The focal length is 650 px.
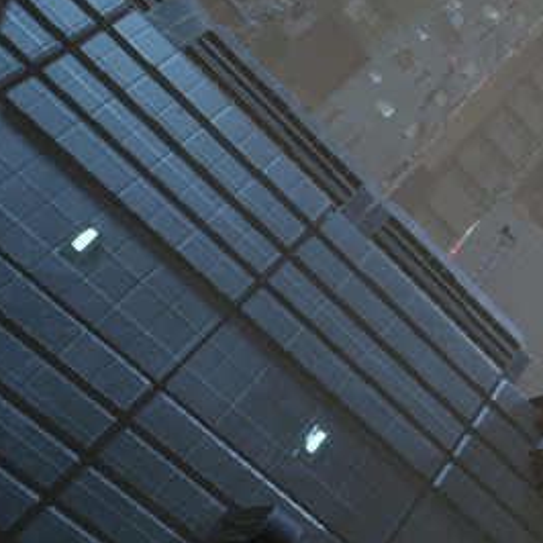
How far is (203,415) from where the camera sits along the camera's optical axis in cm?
1376

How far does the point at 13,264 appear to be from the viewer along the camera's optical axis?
14108mm

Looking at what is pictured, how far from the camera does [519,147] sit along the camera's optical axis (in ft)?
125

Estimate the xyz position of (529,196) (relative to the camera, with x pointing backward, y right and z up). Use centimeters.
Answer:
(-5625, 2289, 664)

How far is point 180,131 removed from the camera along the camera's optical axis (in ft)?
51.3

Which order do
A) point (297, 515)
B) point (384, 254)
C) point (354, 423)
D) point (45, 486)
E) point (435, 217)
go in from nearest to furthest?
point (45, 486) → point (297, 515) → point (354, 423) → point (384, 254) → point (435, 217)

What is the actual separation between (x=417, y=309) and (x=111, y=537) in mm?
8414

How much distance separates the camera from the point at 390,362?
15119mm

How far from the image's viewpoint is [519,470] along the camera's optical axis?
1508 centimetres

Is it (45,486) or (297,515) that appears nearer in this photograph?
(45,486)

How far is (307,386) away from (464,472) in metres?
4.45

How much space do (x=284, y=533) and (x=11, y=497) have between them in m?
5.32

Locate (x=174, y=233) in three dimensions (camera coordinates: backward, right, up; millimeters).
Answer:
(-14767, -1866, 669)

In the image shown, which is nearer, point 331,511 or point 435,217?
point 331,511

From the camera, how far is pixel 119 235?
1466 cm

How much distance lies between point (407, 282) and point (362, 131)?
727 inches

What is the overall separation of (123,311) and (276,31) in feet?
76.5

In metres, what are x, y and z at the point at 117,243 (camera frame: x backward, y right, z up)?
(-14.58, -2.95, 0.42)

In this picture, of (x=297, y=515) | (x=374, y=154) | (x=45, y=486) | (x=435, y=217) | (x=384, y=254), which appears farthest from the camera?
(x=435, y=217)

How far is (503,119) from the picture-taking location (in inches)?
1536

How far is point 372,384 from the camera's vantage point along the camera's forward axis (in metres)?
14.9

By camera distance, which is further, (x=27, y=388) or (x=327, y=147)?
(x=327, y=147)

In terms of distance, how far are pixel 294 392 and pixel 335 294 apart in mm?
2519
